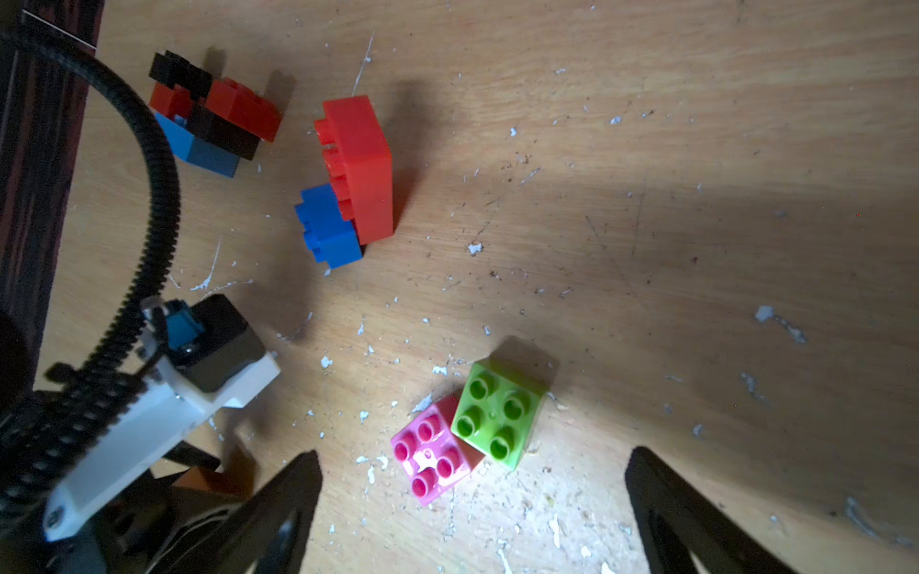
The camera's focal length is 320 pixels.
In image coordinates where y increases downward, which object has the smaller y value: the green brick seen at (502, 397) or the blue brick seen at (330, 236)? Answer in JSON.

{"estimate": "the blue brick"}

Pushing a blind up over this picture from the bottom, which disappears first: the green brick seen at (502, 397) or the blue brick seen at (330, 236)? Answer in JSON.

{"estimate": "the green brick"}

